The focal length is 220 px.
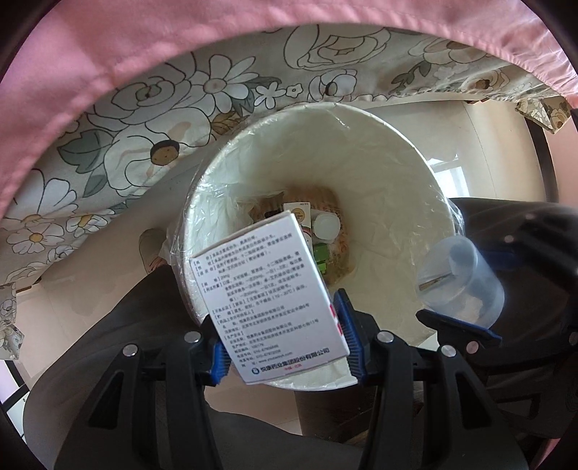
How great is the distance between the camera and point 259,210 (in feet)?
1.34

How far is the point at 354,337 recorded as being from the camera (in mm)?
79

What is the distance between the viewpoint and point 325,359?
2.79 inches

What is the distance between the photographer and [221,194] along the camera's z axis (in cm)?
19.2

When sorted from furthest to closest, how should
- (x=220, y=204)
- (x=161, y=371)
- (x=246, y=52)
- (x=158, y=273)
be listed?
(x=158, y=273) > (x=220, y=204) > (x=246, y=52) > (x=161, y=371)

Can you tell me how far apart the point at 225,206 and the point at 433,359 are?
0.702 feet

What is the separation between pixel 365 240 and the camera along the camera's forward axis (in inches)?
13.90

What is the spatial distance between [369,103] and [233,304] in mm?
220

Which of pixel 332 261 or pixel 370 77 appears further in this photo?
pixel 332 261

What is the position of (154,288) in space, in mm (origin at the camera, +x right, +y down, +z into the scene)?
(-191, 67, 260)

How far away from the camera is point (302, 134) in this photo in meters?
0.20

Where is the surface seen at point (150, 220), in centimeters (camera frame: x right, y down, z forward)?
(-30.5, -4.3, 40.8)

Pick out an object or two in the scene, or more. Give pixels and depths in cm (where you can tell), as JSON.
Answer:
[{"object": "white medicine box", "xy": [267, 293], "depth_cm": 7.3}, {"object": "floral bedsheet", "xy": [151, 119], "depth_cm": 10.6}, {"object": "pink quilt", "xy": [90, 47]}]

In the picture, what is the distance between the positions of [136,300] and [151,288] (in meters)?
0.04

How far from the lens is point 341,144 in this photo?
217 mm

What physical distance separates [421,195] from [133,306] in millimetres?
341

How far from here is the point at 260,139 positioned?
17.1cm

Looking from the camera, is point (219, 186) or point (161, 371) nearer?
point (161, 371)
